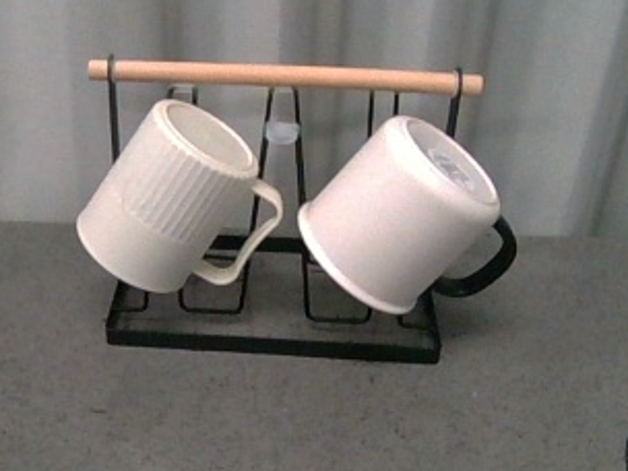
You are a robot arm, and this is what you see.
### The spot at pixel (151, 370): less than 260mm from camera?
nope

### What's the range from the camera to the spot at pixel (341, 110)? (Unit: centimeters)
Close to 59.0cm.

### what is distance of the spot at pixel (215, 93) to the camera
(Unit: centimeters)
The depth is 56.3cm.

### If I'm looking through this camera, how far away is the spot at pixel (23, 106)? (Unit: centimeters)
Roughly 63.5cm.

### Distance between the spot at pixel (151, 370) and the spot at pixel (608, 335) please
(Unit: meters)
That's roughly 0.319m.

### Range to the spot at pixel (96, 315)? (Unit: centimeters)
57.5cm, roughly.

